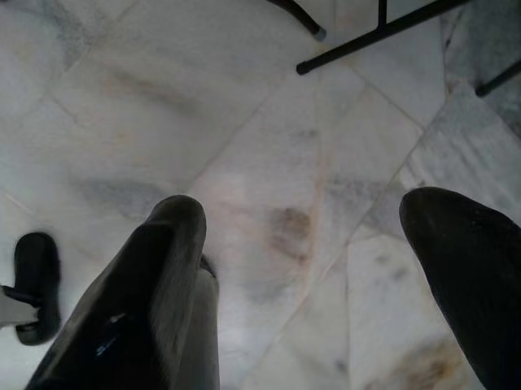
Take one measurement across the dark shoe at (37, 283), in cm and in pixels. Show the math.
True span ~ 19.1 cm
Endpoints: (37, 232), (37, 344)
Apparent span = 344 - 232 = 112 px
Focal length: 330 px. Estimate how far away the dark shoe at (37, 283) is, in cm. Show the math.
Distance = focal length * true span / apparent span = 330 * 19.1 / 112 = 56.3 cm
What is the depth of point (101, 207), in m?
0.61
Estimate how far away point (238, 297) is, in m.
0.65
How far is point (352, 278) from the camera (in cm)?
68.4
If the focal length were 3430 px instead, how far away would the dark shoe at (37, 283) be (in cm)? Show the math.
Distance = focal length * true span / apparent span = 3430 * 19.1 / 112 = 584.9 cm
